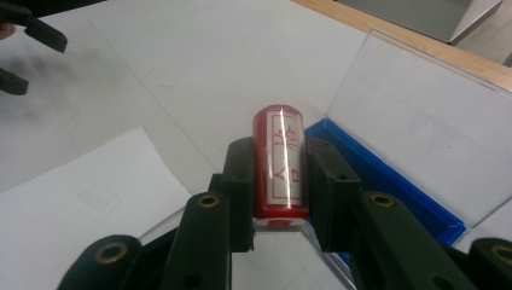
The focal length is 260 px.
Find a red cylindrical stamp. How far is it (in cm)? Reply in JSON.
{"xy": [278, 127], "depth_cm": 9.8}
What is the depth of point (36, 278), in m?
0.175
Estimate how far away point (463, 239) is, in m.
0.185
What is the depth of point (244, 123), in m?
0.266
